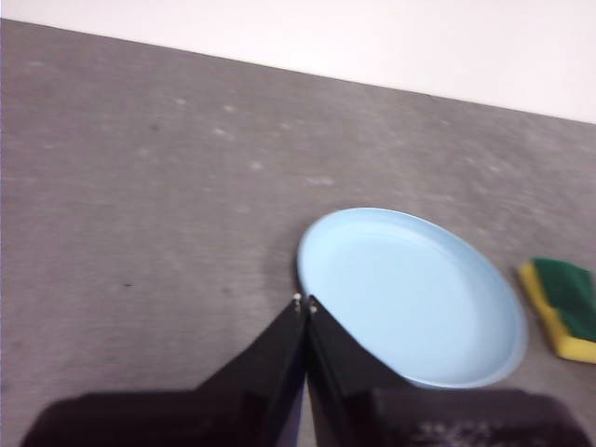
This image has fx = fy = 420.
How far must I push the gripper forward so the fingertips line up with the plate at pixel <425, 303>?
About 0.224 metres.

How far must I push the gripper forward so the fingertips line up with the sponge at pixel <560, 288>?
About 0.256 metres.

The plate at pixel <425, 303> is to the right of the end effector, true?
yes

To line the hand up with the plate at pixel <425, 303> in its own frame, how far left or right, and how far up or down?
The alignment correction needed for the plate at pixel <425, 303> in the gripper frame is 0.110 metres to the right and 0.132 metres down.

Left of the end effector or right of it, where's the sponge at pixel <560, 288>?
I'd say right.

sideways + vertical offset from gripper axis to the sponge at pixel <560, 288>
It's 0.251 metres to the right and 0.134 metres down in the gripper's frame.

